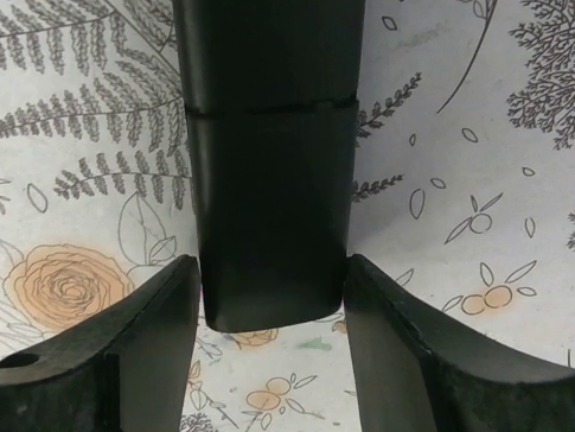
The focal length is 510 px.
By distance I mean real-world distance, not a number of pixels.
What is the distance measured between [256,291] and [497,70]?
82mm

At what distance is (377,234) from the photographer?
0.151 meters

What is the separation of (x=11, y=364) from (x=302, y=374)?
0.126 metres

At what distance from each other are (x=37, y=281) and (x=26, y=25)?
3.11 inches

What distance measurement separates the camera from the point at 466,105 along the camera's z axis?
0.129 m

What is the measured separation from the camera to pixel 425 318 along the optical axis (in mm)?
95

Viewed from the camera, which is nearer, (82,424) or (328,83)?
(82,424)

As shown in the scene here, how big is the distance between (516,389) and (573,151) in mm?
112

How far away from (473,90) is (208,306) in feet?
0.293

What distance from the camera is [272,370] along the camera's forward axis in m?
0.184

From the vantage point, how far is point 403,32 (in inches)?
4.65

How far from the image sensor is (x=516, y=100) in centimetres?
12.9

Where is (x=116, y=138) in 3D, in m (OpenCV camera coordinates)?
(-0.044, -0.020, 0.130)

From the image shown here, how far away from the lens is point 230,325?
143 mm

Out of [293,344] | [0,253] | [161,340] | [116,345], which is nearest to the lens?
[116,345]

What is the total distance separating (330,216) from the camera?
5.11 inches

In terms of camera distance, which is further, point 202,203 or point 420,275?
point 420,275

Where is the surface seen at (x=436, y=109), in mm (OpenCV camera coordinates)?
(38, -27, 129)

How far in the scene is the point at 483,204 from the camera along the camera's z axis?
146 millimetres

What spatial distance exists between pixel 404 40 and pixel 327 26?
0.024 meters

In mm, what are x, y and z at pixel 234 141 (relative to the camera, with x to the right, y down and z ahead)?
(-12, -17, 115)

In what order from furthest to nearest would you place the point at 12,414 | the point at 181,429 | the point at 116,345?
1. the point at 181,429
2. the point at 116,345
3. the point at 12,414
